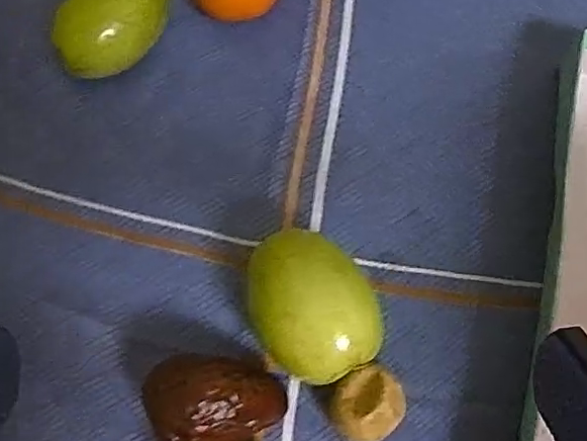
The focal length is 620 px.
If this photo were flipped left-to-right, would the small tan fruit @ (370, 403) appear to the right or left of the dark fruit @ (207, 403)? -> left
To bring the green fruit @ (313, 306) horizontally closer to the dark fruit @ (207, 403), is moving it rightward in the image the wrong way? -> yes
